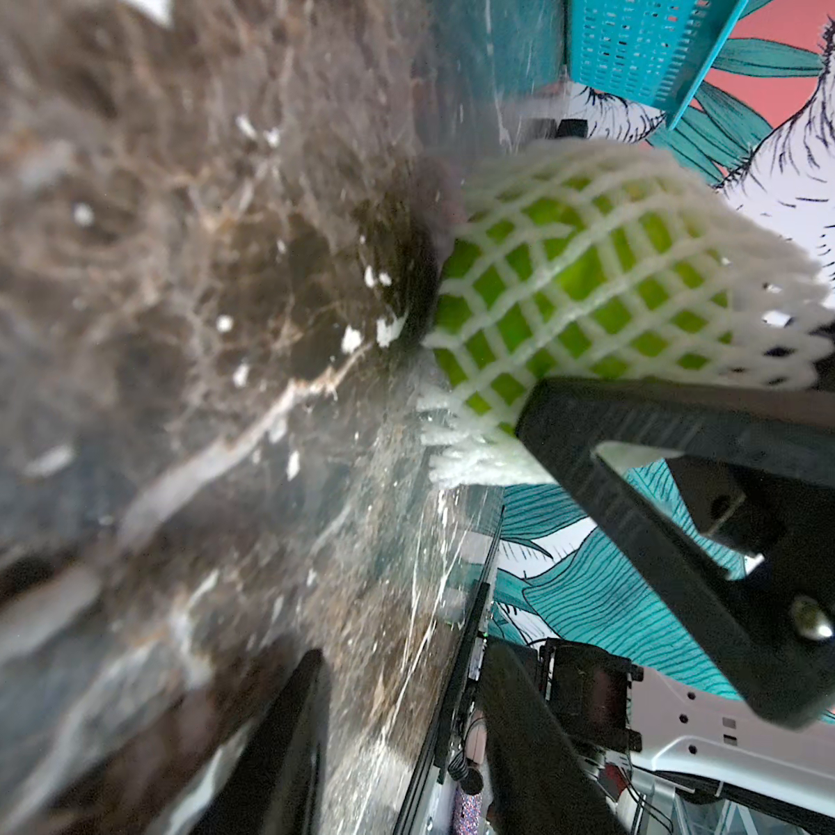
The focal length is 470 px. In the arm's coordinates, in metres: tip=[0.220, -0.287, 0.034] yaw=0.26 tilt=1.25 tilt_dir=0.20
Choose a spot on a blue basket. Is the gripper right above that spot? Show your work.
Blue basket: pixel (646, 47)
Going straight down, the gripper lands at: (313, 639)
Error right in the image: about 0.411 m
Error up in the image: about 0.133 m
Image right, in the arm's axes = (cos(yaw), sin(yaw)) = (cos(0.26), sin(0.26)) = (0.966, 0.257)
Image up, in the arm's axes = (-sin(yaw), cos(yaw)) = (-0.257, 0.966)
Move = error right * image right + error up * image up = 0.411 * (0.966, 0.257) + 0.133 * (-0.257, 0.966) = (0.363, 0.234) m
Goal = tip + move = (0.220, -0.287) + (0.363, 0.234) = (0.583, -0.053) m
Length of the move = sqrt(0.363^2 + 0.234^2) = 0.432 m
Lined up (within 0.02 m)? 0.432 >= 0.02, so no
